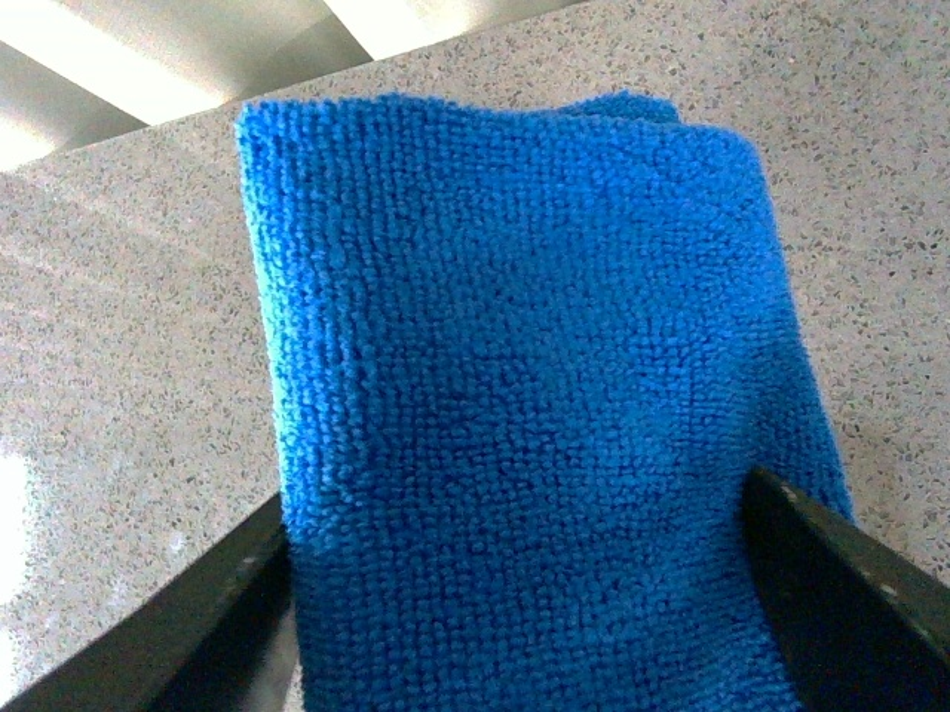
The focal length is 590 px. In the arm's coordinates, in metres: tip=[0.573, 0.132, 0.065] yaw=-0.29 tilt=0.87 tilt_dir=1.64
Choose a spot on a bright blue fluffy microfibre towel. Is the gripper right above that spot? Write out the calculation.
Bright blue fluffy microfibre towel: at (539, 364)
Going straight down, the gripper lands at: (526, 489)
Offset right in the picture ≈ 0.008 m
Offset up in the picture ≈ 0.016 m
Picture right, in the arm's axes = (cos(yaw), sin(yaw)) = (cos(-0.29), sin(-0.29)) = (0.958, -0.286)
Picture up, in the arm's axes = (-sin(yaw), cos(yaw)) = (0.286, 0.958)
Move = offset right × picture right + offset up × picture up = 0.008 × (0.958, -0.286) + 0.016 × (0.286, 0.958) = (0.012, 0.013) m
Goal = tip + move = (0.573, 0.132) + (0.012, 0.013) = (0.585, 0.145) m
Distance to move = √(0.012² + 0.013²) = 0.018 m
Lined up (within 0.02 m)? 0.018 < 0.02, so yes
